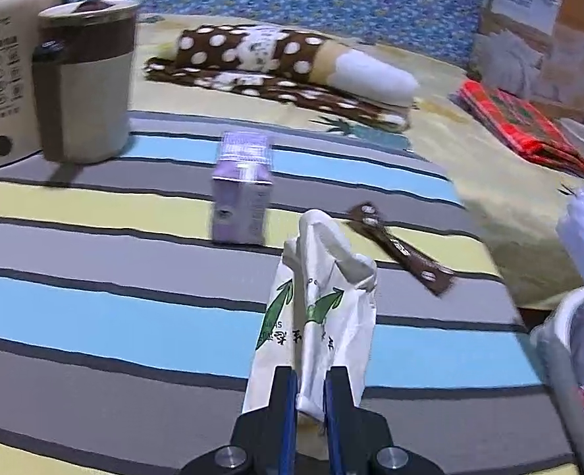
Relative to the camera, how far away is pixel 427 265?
0.902ft

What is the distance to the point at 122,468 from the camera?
0.466ft

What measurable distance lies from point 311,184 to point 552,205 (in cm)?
52.0

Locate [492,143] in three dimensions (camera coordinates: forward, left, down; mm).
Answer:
(778, -425, -210)

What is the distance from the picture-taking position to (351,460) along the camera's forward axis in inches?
2.87

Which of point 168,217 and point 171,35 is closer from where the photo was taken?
point 168,217

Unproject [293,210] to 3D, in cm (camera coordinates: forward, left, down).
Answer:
(31.1, -0.1, -2.1)

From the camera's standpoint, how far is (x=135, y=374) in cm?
18.1

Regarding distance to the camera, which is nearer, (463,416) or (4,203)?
(463,416)

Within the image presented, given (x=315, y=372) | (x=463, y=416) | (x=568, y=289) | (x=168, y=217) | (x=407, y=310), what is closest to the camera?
(x=315, y=372)

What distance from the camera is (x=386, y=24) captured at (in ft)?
4.19

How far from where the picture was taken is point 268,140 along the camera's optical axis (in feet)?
0.94

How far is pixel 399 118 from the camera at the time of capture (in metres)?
0.70

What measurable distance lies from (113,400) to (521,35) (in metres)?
1.36

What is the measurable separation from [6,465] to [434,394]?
0.22 meters

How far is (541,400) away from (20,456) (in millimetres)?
287

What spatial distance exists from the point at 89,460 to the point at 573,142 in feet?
4.02

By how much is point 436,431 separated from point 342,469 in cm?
13.7

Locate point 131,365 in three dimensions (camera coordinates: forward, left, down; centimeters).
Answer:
(18.4, 8.1, 6.2)

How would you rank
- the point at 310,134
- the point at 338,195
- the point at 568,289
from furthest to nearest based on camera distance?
1. the point at 568,289
2. the point at 310,134
3. the point at 338,195

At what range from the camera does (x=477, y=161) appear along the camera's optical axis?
67.3 centimetres

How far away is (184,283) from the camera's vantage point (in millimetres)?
234

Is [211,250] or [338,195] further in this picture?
[338,195]
